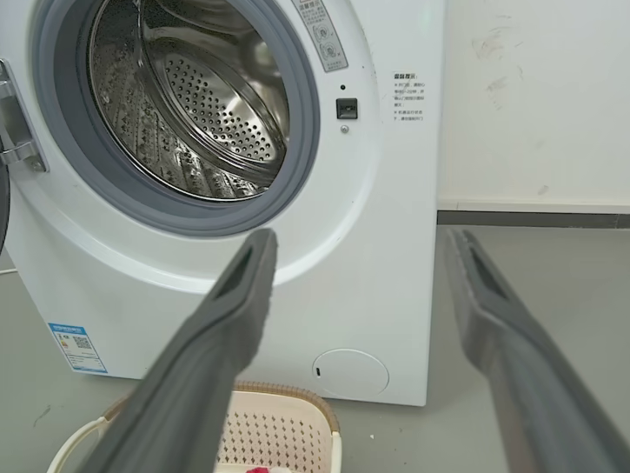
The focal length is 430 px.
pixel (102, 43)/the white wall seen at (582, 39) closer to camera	Pixel (102, 43)
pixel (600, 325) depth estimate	30.7 inches
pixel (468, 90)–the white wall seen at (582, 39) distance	9.9 inches
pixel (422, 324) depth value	22.3 inches
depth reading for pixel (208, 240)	23.2 inches
